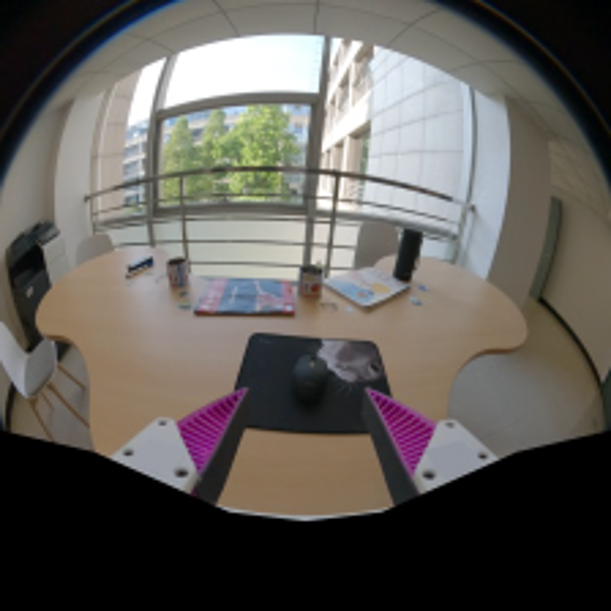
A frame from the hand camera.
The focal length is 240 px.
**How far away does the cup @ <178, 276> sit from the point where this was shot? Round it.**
I'd estimate 27 in.

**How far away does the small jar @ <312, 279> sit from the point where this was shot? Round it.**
I'd estimate 27 in.

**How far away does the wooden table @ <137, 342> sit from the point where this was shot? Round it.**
I'd estimate 19 in.

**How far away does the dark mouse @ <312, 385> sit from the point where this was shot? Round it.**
I'd estimate 16 in.

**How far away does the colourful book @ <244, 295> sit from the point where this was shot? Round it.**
I'd estimate 27 in.

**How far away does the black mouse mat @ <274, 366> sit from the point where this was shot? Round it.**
I'd estimate 18 in.

